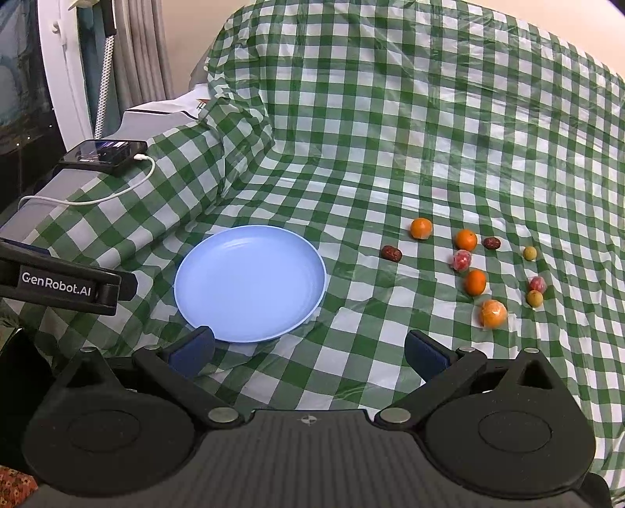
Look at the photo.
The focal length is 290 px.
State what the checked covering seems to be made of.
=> Thin, shiny plastic
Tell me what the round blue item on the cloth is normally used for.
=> It is normally used for holding or serving food.
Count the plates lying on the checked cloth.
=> There is one plate.
Taking depth into account, what's the distance between point column 139, row 364 and the black phone near column 104, row 155?
=> 15.8 inches
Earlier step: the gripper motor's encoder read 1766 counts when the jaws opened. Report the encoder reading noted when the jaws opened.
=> 1766 counts
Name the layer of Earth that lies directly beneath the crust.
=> The mantle
